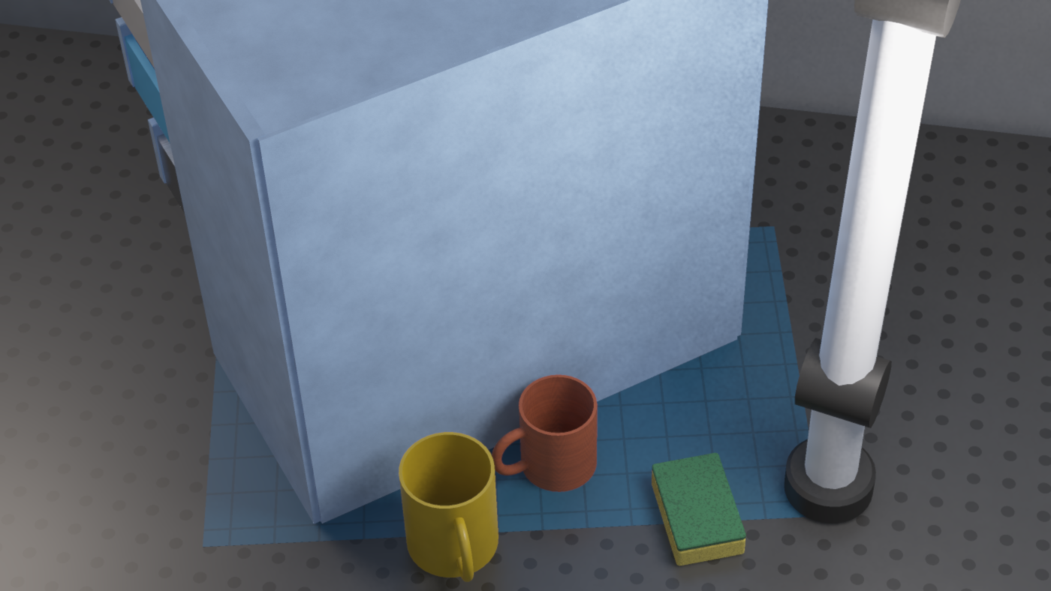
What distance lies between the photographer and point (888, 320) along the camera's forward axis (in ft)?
7.141

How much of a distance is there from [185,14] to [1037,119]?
111.4 cm

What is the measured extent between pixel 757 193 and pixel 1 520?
2.854ft

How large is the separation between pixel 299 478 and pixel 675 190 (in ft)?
1.474

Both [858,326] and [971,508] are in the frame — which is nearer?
[858,326]

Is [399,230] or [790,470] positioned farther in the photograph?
[790,470]

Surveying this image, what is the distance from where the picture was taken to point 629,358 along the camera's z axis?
2091 mm

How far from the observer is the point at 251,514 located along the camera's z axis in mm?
2032

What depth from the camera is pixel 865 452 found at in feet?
6.631

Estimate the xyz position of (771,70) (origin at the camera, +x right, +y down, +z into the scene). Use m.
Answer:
(0.286, -0.263, 2.455)

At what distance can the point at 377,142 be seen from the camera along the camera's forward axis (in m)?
1.708

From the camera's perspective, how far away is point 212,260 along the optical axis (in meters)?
1.975

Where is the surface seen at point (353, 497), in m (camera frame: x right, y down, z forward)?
(-0.164, 0.194, 2.020)

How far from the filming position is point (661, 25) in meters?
1.783

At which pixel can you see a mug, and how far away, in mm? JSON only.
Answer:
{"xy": [449, 482], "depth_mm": 2007}

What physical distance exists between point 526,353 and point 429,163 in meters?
0.308

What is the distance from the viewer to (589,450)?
201.6cm
